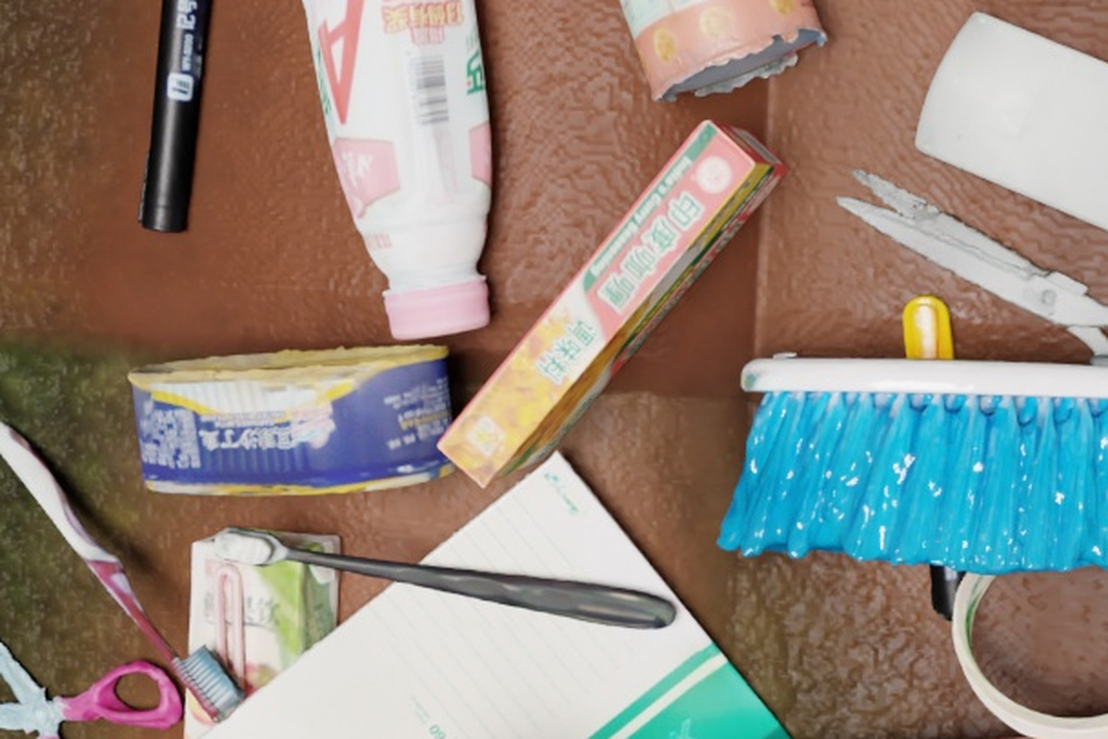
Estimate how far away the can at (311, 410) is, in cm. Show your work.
Edge pixels: (137, 433), (454, 416)
True size across the line of sight ≈ 12.5 cm
Apparent size = sqrt((454 - 137)^2 + (433 - 416)^2) = 317 px
Focal length ≈ 1670 px
Depth = focal length * true size / apparent size = 1670 * 12.5 / 317 = 65.9 cm
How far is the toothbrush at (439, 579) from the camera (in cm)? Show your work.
Edge pixels: (212, 544), (677, 616)
True size across the line of sight ≈ 18.1 cm
Apparent size = sqrt((677 - 212)^2 + (616 - 544)^2) = 471 px
Depth = focal length * true size / apparent size = 1670 * 18.1 / 471 = 64.2 cm
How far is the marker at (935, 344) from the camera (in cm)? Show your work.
Edge pixels: (917, 296), (951, 616)
True size across the line of sight ≈ 12.1 cm
Apparent size = sqrt((951 - 917)^2 + (616 - 296)^2) = 322 px
Depth = focal length * true size / apparent size = 1670 * 12.1 / 322 = 62.8 cm
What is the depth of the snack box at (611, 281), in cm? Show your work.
Edge pixels: (750, 133), (468, 477)
True size across the line of sight ≈ 16.7 cm
Apparent size = sqrt((750 - 468)^2 + (477 - 133)^2) = 445 px
Depth = focal length * true size / apparent size = 1670 * 16.7 / 445 = 62.7 cm
